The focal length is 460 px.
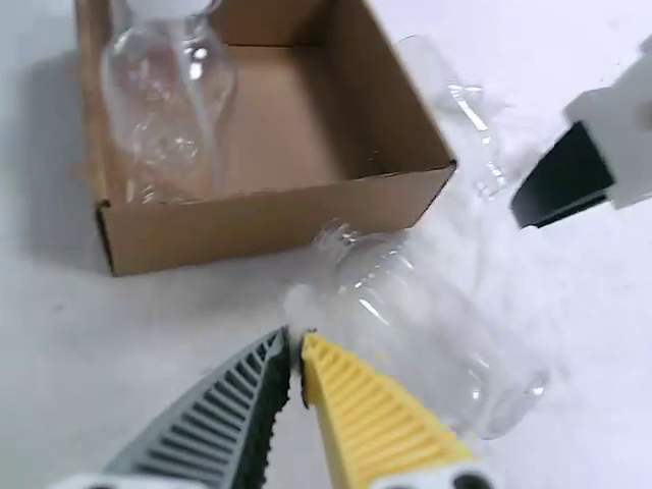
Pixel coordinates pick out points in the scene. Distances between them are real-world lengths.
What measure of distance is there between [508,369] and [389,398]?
17.1cm

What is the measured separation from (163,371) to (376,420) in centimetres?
13.8

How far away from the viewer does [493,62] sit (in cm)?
38.3

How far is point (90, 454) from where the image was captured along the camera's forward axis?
184 millimetres

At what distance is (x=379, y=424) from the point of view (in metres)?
0.096

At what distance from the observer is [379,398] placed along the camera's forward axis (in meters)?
0.103

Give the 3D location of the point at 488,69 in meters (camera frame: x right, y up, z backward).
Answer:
(0.131, 0.144, -0.378)

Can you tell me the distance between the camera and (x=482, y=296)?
269 millimetres

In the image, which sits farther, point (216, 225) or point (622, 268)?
point (622, 268)

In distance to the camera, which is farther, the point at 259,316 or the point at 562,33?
the point at 562,33

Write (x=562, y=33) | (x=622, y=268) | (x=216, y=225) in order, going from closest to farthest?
(x=216, y=225)
(x=622, y=268)
(x=562, y=33)

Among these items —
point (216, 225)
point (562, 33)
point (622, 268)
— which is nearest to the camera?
point (216, 225)

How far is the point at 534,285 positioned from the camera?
0.279 meters

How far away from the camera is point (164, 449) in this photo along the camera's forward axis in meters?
0.083

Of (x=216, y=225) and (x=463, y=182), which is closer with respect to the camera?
(x=216, y=225)

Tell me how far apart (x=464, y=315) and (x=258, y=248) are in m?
0.121

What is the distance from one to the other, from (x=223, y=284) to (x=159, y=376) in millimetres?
52

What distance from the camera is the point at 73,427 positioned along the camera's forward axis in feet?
0.615

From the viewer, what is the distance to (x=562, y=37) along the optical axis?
41.6cm

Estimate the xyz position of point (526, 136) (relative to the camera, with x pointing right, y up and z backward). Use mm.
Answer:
(149, 83, -347)

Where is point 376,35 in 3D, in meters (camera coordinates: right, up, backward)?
(0.031, 0.137, -0.299)

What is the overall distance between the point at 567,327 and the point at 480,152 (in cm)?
13.3

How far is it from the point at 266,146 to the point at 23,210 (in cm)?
13.9
